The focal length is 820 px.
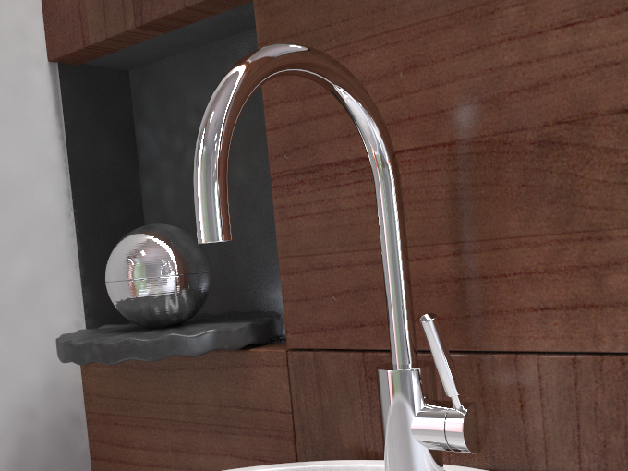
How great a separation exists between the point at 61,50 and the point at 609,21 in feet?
1.96

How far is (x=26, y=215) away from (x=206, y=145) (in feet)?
1.65

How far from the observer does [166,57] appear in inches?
37.9

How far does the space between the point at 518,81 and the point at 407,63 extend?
92mm

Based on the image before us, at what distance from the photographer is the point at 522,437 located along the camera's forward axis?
0.57 m

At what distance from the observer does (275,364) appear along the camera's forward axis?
72 cm

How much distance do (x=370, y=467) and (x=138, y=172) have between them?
52 centimetres

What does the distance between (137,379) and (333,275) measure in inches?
11.4

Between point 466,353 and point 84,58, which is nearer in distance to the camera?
point 466,353

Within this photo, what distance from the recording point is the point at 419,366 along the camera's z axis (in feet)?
1.86

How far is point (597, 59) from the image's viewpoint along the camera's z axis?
1.74 feet

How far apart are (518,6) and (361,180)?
0.17 metres

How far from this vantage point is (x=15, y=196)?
2.86 feet

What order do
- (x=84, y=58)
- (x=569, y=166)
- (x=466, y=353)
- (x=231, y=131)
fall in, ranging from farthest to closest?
1. (x=84, y=58)
2. (x=466, y=353)
3. (x=569, y=166)
4. (x=231, y=131)

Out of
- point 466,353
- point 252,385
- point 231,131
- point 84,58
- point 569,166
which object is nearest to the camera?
point 231,131

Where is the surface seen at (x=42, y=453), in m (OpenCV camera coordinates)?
(-0.29, 0.23, 0.87)

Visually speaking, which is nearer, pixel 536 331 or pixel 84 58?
pixel 536 331

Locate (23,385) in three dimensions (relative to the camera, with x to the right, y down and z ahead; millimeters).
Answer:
(-307, 159, 857)

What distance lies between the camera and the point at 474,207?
1.93 feet

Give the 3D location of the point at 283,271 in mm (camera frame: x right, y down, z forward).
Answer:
(-26, 32, 709)

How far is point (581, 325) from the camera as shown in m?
0.54

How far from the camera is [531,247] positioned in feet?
1.85

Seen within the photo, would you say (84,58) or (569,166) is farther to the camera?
(84,58)
